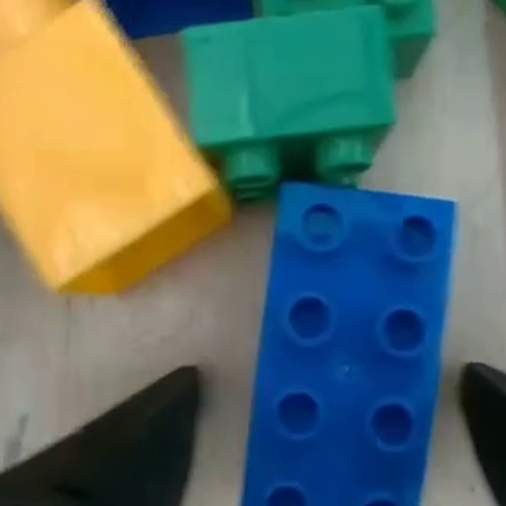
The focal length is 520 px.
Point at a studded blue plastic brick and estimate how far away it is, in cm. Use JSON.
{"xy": [361, 255], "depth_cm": 8.8}
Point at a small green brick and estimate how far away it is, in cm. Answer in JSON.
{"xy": [405, 26], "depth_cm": 9.1}
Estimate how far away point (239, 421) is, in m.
0.110
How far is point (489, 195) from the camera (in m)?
0.110
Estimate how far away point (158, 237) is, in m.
0.089
